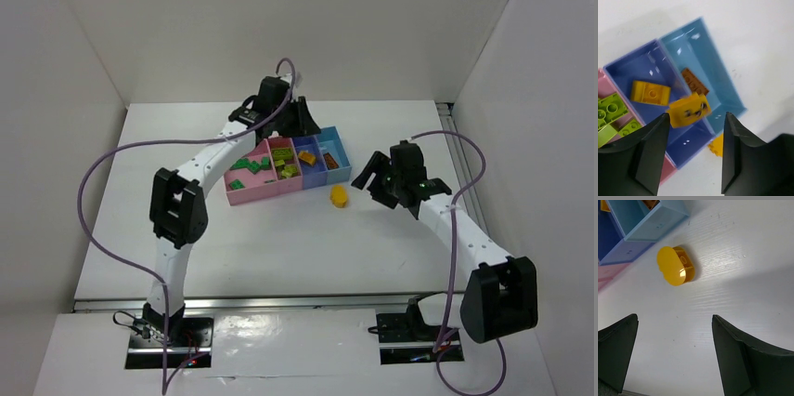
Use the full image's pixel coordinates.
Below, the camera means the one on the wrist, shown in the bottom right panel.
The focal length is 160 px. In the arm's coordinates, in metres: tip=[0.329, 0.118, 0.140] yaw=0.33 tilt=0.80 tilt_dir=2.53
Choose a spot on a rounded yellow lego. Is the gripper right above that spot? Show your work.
Rounded yellow lego: at (676, 265)
Spot straight below the gripper: (718, 292)
Offset right in the image ≈ -0.056 m
Offset up in the image ≈ 0.040 m
Image right, in the arm's axes = (cos(yaw), sin(yaw)) = (cos(0.33), sin(0.33)) = (0.946, 0.324)
Image up, in the arm's axes = (-sin(yaw), cos(yaw)) = (-0.324, 0.946)
Move = offset right * image right + offset up * image up = -0.056 * (0.946, 0.324) + 0.040 * (-0.324, 0.946) = (-0.066, 0.020) m
Target = tip + move = (0.329, 0.118) + (-0.066, 0.020) = (0.263, 0.138) m
Length of the move = sqrt((-0.066)^2 + 0.020^2) = 0.069 m
Lined up (within 0.02 m)? 0.069 >= 0.02, so no
